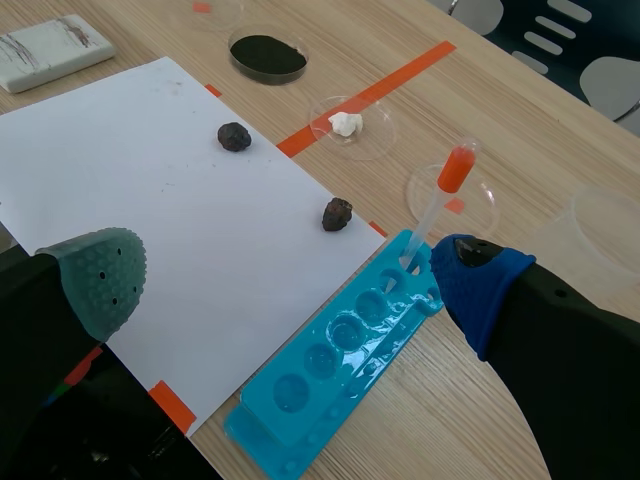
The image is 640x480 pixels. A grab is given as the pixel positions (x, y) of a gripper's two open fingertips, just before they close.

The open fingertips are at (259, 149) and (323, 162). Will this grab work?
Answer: No

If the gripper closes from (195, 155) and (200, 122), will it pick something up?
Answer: No

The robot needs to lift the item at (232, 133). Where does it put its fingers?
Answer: [[194, 134], [271, 148]]

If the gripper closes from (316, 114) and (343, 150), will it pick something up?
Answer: No

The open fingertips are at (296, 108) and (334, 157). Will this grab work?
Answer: No

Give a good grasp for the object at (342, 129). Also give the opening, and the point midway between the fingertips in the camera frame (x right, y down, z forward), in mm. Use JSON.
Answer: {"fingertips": [[336, 110], [356, 144]], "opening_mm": 47, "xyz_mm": [20, -112, 396]}

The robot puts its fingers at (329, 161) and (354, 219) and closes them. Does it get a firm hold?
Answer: No

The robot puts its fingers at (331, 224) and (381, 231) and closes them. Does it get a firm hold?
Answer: No

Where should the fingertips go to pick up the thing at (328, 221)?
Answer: [[311, 214], [361, 223]]

